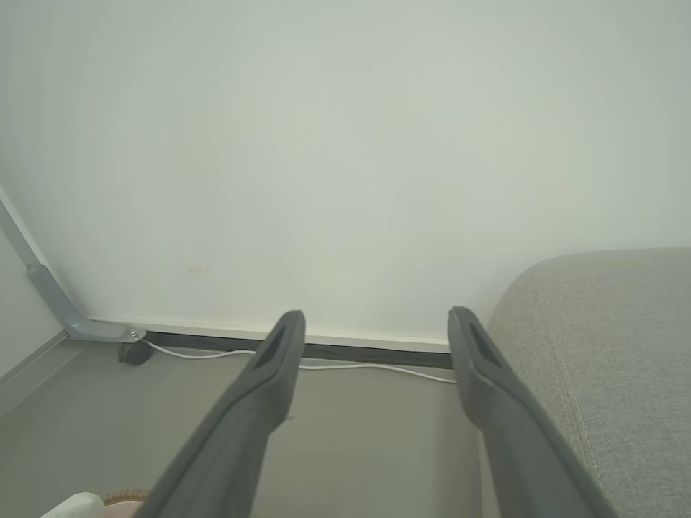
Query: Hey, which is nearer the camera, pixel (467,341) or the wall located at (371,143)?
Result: pixel (467,341)
